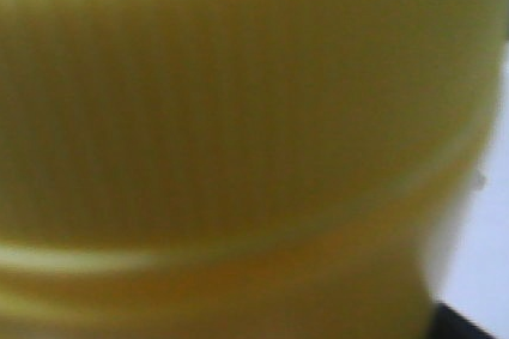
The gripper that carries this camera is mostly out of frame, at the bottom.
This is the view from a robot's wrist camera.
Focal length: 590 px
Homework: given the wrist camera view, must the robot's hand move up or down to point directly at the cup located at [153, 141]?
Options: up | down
up

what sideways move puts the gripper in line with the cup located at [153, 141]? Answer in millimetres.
9 mm left

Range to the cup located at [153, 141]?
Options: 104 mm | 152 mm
104 mm

